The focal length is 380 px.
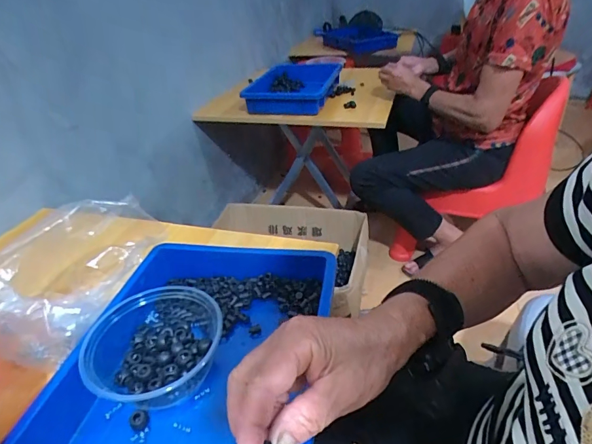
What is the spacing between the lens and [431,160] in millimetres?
1044

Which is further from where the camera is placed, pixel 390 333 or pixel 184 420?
pixel 184 420

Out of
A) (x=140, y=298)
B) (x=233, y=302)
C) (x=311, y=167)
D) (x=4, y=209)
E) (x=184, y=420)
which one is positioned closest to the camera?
(x=184, y=420)

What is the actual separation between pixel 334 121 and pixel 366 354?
3.072ft

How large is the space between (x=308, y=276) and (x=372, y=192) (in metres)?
0.630

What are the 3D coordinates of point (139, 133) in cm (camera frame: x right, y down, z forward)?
(-51.4, -29.2, 123.4)

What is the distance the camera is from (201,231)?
0.649 meters

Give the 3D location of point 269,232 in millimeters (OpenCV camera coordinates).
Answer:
(-89, 34, 1257)

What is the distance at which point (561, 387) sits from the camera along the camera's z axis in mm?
204

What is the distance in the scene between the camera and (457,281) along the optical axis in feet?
1.031

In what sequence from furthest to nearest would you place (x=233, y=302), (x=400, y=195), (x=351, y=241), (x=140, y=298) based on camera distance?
(x=351, y=241)
(x=400, y=195)
(x=233, y=302)
(x=140, y=298)

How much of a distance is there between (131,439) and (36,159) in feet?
2.045

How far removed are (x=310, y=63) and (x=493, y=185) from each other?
0.786 meters

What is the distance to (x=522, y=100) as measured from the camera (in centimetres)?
95.4

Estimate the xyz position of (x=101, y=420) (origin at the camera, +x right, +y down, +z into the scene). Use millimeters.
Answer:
(-192, 196, 369)

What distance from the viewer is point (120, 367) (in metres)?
0.406

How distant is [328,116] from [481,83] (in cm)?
39.6

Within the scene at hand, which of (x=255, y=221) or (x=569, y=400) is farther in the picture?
(x=255, y=221)

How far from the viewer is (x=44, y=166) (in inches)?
29.53

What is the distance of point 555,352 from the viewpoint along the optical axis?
217 millimetres

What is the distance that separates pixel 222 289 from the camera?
0.485 metres

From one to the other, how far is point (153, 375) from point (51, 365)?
0.131m

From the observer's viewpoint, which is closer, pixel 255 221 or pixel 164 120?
pixel 164 120
